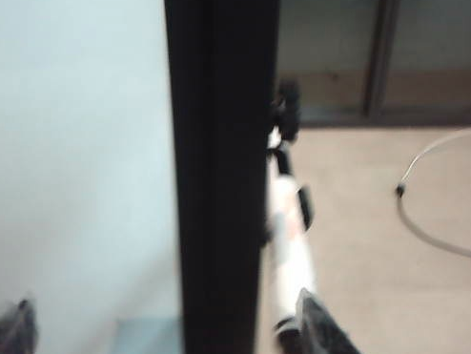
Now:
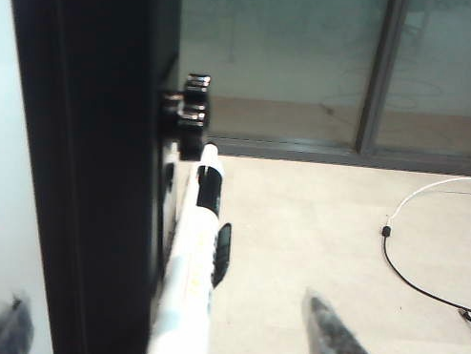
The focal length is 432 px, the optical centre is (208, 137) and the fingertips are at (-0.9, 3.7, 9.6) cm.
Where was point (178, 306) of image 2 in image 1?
[287, 245]
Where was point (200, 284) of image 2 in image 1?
[297, 230]
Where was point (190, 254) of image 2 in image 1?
[286, 210]
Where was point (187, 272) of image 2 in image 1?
[287, 223]
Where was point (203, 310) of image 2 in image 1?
[303, 247]
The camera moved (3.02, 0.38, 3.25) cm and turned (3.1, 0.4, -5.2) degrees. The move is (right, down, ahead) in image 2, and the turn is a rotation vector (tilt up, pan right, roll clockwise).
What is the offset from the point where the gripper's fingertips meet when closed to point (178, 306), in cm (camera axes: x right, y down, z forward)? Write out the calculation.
In image 1: (287, 245)
Lens distortion: small
With the camera's turn undone = (287, 245) rotated by (-3.1, -0.4, 5.2) degrees = (274, 277)
Parallax in x = 274 − 178 = 96 px
Pixels from centre = 274 − 208 = 66 px
Depth = (focal length × move right − pixels from centre × move ahead) ÷ parallax = (432 × 3.02 − 66 × 3.25) ÷ 96 = (1304.64 − 214.5) ÷ 96 = 1090.14 ÷ 96 = 11.4 cm
Right of the camera = (x − centre x) × depth ÷ focal length = (178 − 208) × 11.4 ÷ 432 = -0.8 cm
Down from the camera = (y − centre y) × depth ÷ focal length = (306 − 137) × 11.4 ÷ 432 = 4.5 cm
Offset = (right, down, depth) − fingertips = (-0.8, 4.5, 11.4) − (-0.9, 3.7, 9.6) = (0.1, 0.8, 1.8) cm
Is that point where the fingertips would close? maybe
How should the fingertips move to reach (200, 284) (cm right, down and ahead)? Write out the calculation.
In image 1: (297, 230)
Lens distortion: small
With the camera's turn undone = (297, 230) rotated by (-3.1, -0.4, 5.2) degrees = (285, 262)
Parallax in x = 285 − 200 = 85 px
Pixels from centre = 285 − 208 = 77 px
Depth = (focal length × move right − pixels from centre × move ahead) ÷ parallax = (432 × 3.02 − 77 × 3.25) ÷ 85 = (1304.64 − 250.25) ÷ 85 = 1054.39 ÷ 85 = 12.4 cm
Right of the camera = (x − centre x) × depth ÷ focal length = (200 − 208) × 12.4 ÷ 432 = -0.2 cm
Down from the camera = (y − centre y) × depth ÷ focal length = (284 − 137) × 12.4 ÷ 432 = 4.2 cm
Offset = (right, down, depth) − fingertips = (-0.2, 4.2, 12.4) − (-0.9, 3.7, 9.6) = (0.7, 0.5, 2.8) cm
Is that point where the fingertips would close? no
